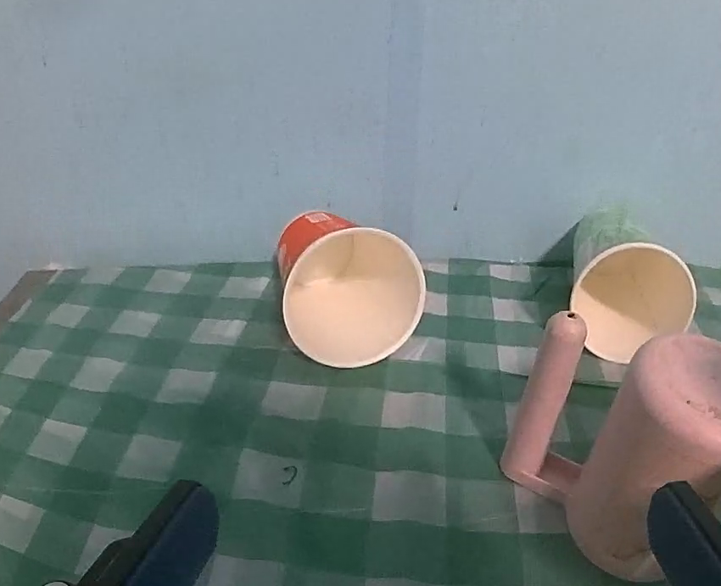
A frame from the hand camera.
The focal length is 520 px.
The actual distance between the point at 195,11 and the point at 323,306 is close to 24 centimetres.
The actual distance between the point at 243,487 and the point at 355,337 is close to 12 centimetres.
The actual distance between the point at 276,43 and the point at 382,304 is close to 21 centimetres.
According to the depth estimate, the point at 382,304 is 34 centimetres from the camera.
